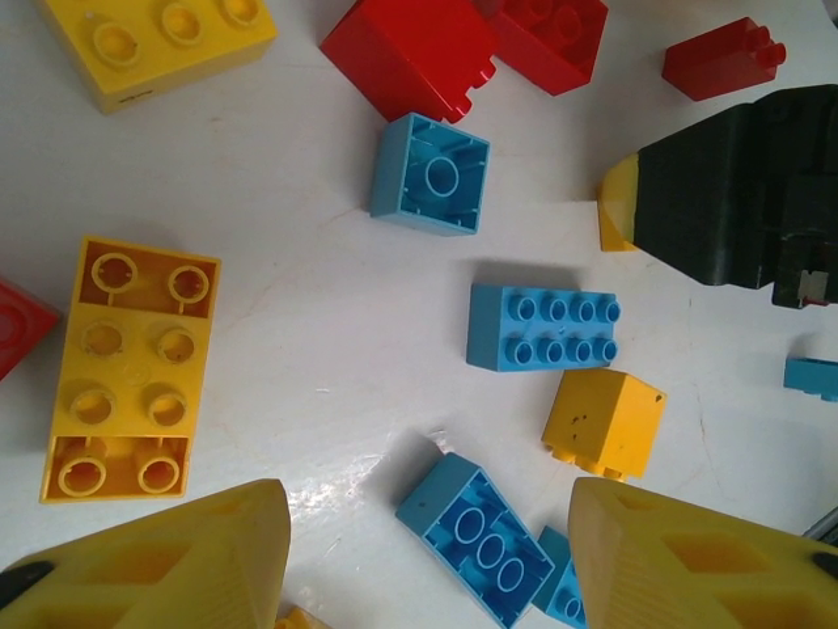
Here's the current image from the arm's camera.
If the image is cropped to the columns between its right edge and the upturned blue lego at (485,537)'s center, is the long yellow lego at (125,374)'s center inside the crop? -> no
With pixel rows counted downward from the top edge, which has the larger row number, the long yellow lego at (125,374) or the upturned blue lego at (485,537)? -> the upturned blue lego
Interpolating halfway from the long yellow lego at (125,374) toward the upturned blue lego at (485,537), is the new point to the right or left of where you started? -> right
